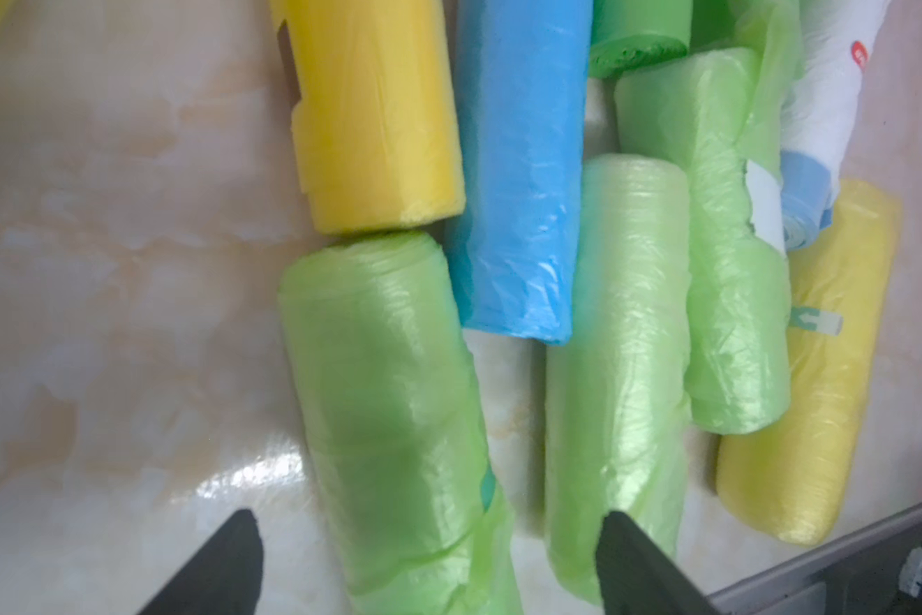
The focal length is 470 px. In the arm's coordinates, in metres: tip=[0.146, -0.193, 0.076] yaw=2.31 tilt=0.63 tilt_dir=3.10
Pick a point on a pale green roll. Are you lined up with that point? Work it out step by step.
Pale green roll: at (391, 375)
Going straight down, the gripper lands at: (378, 477)
Gap right in the picture ≈ 0.002 m
Gap up in the picture ≈ 0.025 m
Picture right, in the arm's axes = (cos(yaw), sin(yaw)) = (cos(2.31), sin(2.31)) = (-0.674, 0.739)
Picture up, in the arm's axes = (-sin(yaw), cos(yaw)) = (-0.739, -0.674)
Move = gap right · picture right + gap up · picture up = 0.002 · (-0.674, 0.739) + 0.025 · (-0.739, -0.674) = (-0.020, -0.015) m
New position = tip + move = (0.146, -0.193) + (-0.020, -0.015) = (0.126, -0.208) m
Distance to move = √((-0.020)² + (-0.015)²) = 0.025 m
Lined up (within 0.02 m)? 0.025 ≥ 0.02, so no
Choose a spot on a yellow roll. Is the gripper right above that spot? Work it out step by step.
Yellow roll: at (367, 40)
Going straight down, the gripper lands at: (378, 477)
Gap right in the picture ≈ -0.003 m
Gap up in the picture ≈ 0.102 m
Picture right, in the arm's axes = (cos(yaw), sin(yaw)) = (cos(2.31), sin(2.31)) = (-0.674, 0.739)
Picture up, in the arm's axes = (-sin(yaw), cos(yaw)) = (-0.739, -0.674)
Move = gap right · picture right + gap up · picture up = -0.003 · (-0.674, 0.739) + 0.102 · (-0.739, -0.674) = (-0.073, -0.071) m
New position = tip + move = (0.146, -0.193) + (-0.073, -0.071) = (0.073, -0.264) m
Distance to move = √((-0.073)² + (-0.071)²) = 0.102 m
Lined up (within 0.02 m)? 0.102 ≥ 0.02, so no
